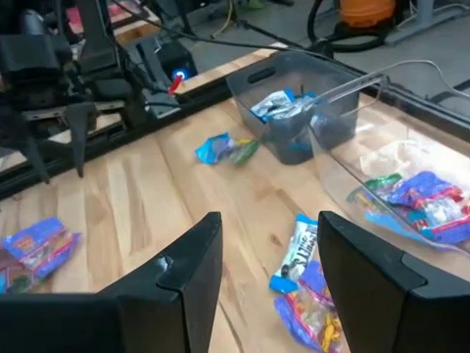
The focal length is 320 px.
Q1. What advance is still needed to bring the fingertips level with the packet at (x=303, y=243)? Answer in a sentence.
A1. Measured along the approach axis, the fingertips are short of the packet at (x=303, y=243) by 18.8 centimeters.

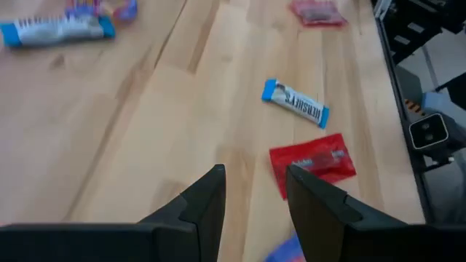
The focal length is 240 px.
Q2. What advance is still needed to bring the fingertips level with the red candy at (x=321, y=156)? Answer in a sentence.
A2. Measured along the approach axis, the fingertips are short of the red candy at (x=321, y=156) by 14.8 centimeters.

